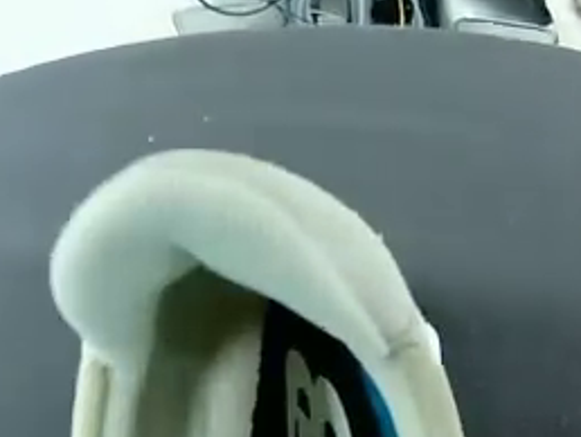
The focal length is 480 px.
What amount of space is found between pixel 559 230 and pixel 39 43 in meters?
1.755

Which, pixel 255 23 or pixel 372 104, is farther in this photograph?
pixel 255 23

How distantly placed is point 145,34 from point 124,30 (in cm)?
9.7

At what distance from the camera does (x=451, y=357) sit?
0.155 m

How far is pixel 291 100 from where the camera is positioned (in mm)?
211

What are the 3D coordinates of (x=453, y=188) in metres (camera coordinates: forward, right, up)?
(0.183, 0.065, 0.014)

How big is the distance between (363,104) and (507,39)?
92 mm

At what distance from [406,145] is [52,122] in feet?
0.585

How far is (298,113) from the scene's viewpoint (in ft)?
0.680

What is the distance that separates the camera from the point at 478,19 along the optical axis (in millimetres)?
794

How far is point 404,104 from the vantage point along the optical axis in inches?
8.00

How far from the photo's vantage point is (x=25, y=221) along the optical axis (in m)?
0.204

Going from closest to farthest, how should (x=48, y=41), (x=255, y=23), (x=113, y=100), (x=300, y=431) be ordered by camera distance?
1. (x=300, y=431)
2. (x=113, y=100)
3. (x=255, y=23)
4. (x=48, y=41)

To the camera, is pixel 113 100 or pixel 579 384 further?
pixel 113 100

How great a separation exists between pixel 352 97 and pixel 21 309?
17.4 cm

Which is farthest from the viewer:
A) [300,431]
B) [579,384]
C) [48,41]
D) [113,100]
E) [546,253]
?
[48,41]

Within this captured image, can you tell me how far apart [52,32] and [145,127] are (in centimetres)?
161.1

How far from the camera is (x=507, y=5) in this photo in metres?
0.804

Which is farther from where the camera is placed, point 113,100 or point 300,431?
point 113,100

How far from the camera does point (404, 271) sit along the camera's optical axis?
0.171 m

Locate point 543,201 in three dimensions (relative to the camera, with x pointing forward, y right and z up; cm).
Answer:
(17.7, 10.4, 1.1)

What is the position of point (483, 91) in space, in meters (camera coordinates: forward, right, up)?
(0.203, 0.087, 0.062)

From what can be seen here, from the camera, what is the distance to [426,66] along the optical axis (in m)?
0.212
